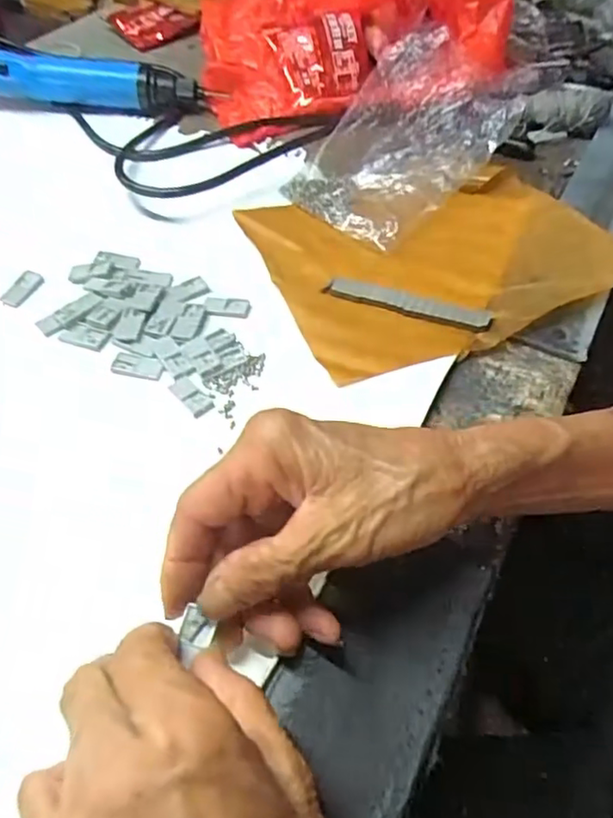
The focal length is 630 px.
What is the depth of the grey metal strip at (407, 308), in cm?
36.8
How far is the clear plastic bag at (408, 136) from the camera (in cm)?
42.6
